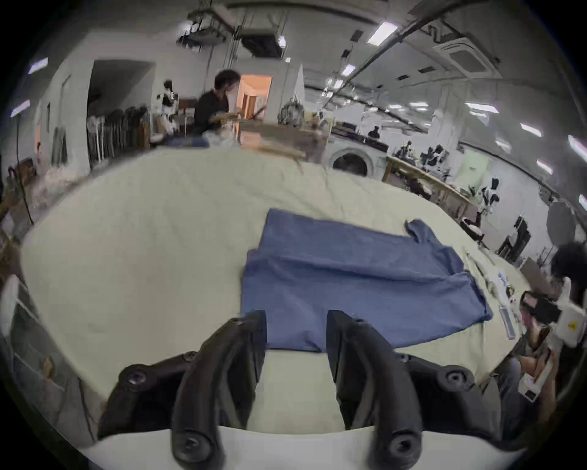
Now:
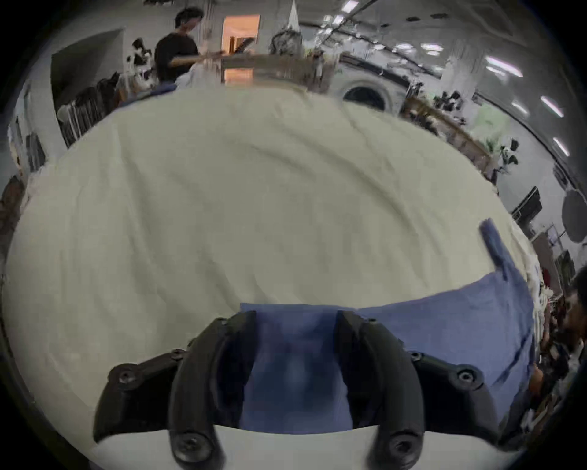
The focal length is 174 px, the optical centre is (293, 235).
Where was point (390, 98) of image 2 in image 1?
[372, 163]
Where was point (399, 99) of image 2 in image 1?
[381, 162]
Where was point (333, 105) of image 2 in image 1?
[320, 174]
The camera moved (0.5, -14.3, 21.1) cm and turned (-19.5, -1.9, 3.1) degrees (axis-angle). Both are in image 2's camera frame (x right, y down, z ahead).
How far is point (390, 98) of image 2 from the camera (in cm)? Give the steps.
In image 1: (372, 163)
Lens distortion: too large to triangulate
Depth by eye ≈ 91.6 cm
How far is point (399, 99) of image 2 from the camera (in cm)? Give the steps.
In image 1: (381, 162)
Lens distortion: too large to triangulate
Depth by eye ≈ 89.6 cm
